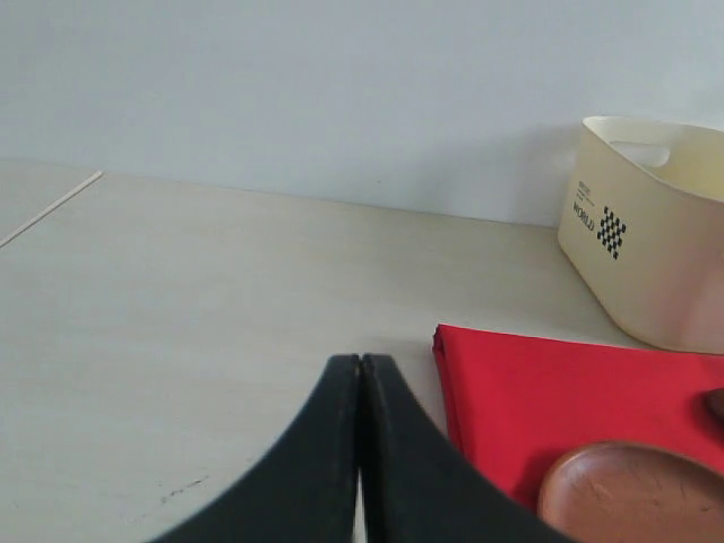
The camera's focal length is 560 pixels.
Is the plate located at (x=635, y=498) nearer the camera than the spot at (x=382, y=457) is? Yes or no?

No

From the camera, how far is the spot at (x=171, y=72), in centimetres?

The spot at (x=171, y=72) sits about 59.6 centimetres away.

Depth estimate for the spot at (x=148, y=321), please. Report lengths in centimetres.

Its depth is about 41.9 centimetres.

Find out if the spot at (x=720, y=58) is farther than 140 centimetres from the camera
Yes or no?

No

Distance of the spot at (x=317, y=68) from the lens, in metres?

It's roughly 0.584 metres from the lens.

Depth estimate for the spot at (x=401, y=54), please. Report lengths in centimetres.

57.3 centimetres or so.

